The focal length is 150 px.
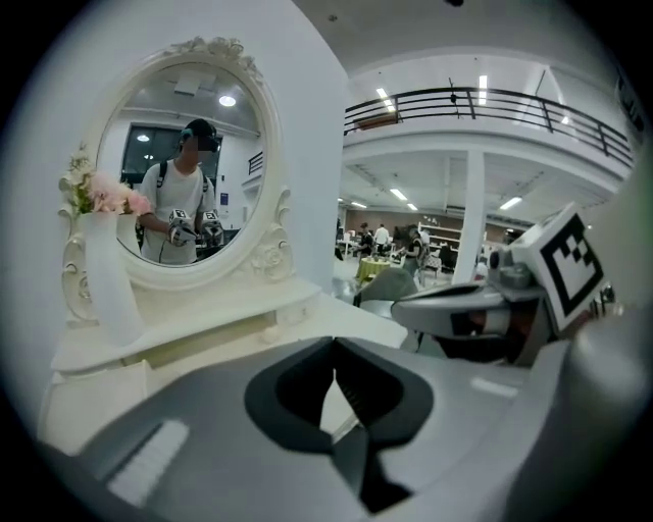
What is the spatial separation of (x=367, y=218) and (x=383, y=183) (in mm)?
1144

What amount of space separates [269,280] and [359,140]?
2.966m

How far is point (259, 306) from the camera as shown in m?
0.365

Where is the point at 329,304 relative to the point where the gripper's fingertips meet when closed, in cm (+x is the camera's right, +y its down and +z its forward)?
(-1.0, 12.4, 48.7)

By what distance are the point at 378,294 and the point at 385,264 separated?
1806 millimetres

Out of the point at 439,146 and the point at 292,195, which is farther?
the point at 439,146

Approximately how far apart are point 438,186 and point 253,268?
166.78 inches

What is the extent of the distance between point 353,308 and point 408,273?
803 millimetres

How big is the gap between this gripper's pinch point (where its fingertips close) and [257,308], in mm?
318

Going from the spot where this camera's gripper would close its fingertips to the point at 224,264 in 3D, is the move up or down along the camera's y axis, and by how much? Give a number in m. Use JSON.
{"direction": "up", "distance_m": 0.040}

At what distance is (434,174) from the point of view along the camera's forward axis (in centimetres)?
257.5

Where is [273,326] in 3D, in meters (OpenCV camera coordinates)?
(-0.165, 0.199, 0.420)

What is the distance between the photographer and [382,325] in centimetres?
47.6

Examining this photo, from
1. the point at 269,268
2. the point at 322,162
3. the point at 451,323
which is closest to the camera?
the point at 451,323

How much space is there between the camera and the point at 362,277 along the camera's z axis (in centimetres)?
292.4

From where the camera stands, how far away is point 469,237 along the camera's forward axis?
161.1 cm

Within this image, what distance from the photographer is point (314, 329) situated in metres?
0.435

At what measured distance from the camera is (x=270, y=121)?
361mm

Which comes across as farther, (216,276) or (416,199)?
(416,199)

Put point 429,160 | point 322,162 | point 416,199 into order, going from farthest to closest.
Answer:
point 416,199 → point 429,160 → point 322,162

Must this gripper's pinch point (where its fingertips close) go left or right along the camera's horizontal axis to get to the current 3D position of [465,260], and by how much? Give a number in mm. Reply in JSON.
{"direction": "right", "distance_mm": 1837}

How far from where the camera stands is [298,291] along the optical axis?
482mm

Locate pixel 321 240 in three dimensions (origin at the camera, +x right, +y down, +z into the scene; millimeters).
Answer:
(-36, -93, 716)

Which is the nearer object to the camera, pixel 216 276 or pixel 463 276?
pixel 216 276

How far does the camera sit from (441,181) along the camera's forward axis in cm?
277.6

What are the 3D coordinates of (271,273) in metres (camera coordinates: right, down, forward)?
(-0.194, 0.047, 0.498)

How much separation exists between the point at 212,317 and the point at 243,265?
0.174 m
